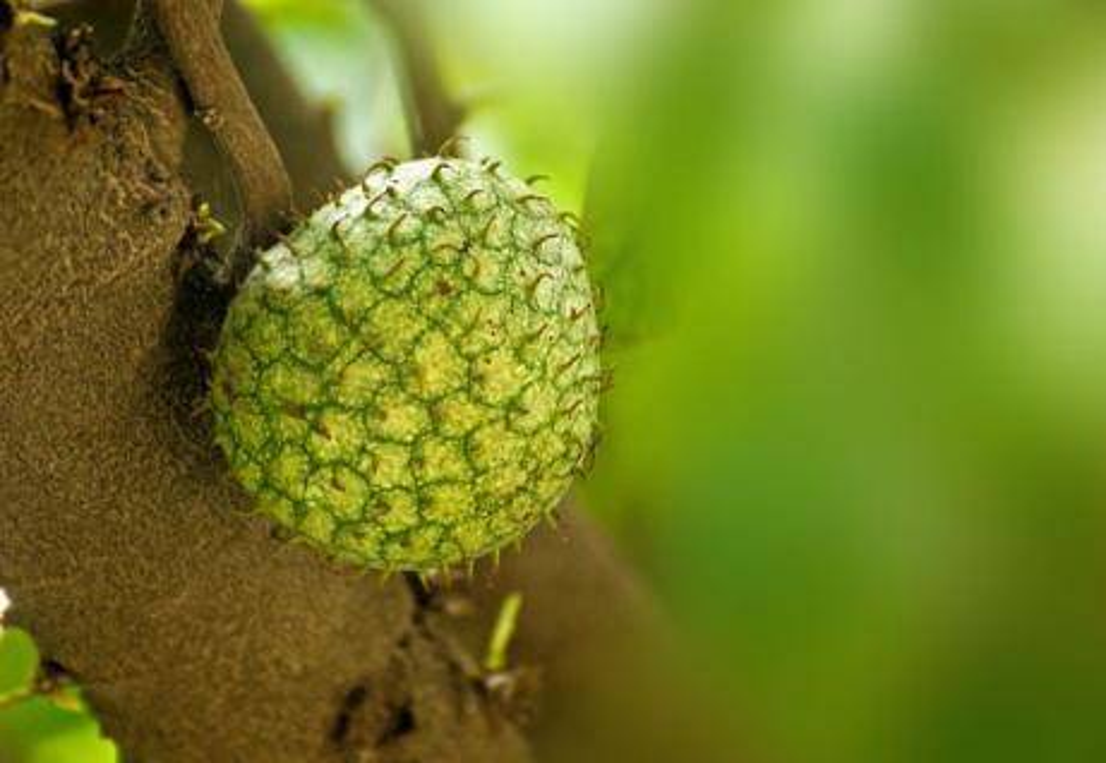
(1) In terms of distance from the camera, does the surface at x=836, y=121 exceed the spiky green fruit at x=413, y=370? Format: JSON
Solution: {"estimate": true}
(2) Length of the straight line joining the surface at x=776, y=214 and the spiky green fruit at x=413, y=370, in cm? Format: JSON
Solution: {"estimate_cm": 16.9}
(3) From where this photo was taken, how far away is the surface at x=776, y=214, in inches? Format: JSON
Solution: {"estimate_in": 27.2}
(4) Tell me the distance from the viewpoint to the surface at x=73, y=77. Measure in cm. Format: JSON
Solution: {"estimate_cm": 52.6}
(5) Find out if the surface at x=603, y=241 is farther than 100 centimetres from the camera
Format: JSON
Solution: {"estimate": false}
